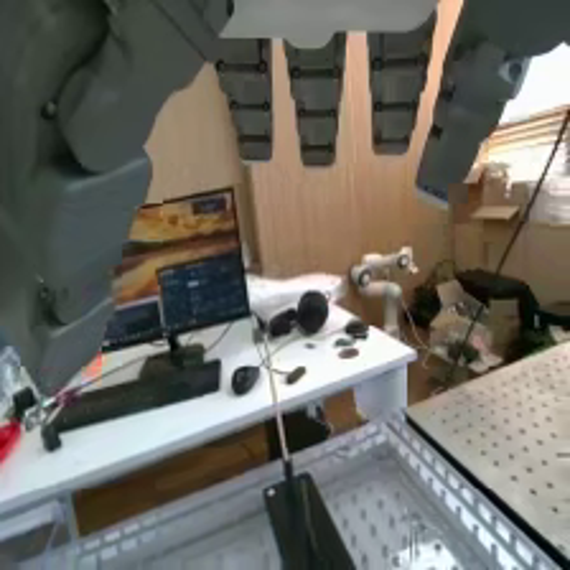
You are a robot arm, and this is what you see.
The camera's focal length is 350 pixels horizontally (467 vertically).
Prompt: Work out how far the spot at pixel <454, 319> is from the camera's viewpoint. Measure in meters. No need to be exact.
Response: It's roughly 2.35 meters from the lens.

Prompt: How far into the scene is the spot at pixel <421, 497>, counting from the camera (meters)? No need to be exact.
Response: About 0.43 meters from the camera.

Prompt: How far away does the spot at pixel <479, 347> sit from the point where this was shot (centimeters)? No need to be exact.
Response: It's roughly 214 centimeters from the lens.

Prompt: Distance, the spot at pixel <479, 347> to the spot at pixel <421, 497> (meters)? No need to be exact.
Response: approx 1.99 meters

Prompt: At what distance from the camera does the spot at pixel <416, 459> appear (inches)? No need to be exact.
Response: Roughly 19 inches.

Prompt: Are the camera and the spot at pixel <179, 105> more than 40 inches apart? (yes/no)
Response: yes

